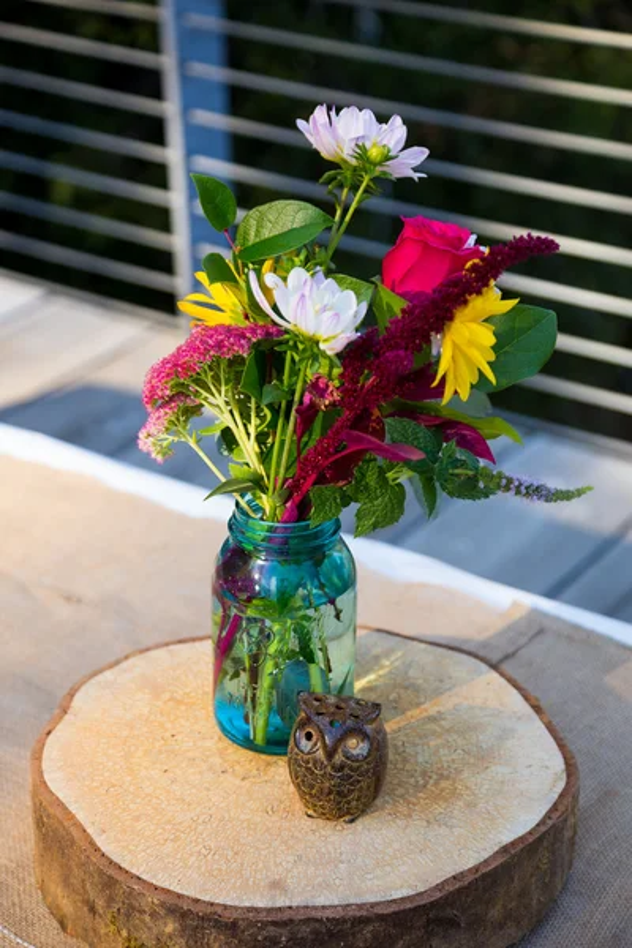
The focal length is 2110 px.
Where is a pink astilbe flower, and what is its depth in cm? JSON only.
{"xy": [201, 356], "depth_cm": 114.2}
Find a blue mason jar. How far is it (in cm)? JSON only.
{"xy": [280, 624], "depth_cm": 121.4}
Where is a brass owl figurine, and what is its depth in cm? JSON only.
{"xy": [337, 756], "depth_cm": 118.5}
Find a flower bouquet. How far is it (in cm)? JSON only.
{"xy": [334, 410], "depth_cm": 118.4}
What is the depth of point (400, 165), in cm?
115.7
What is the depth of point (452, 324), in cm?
110.5
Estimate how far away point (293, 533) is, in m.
1.194
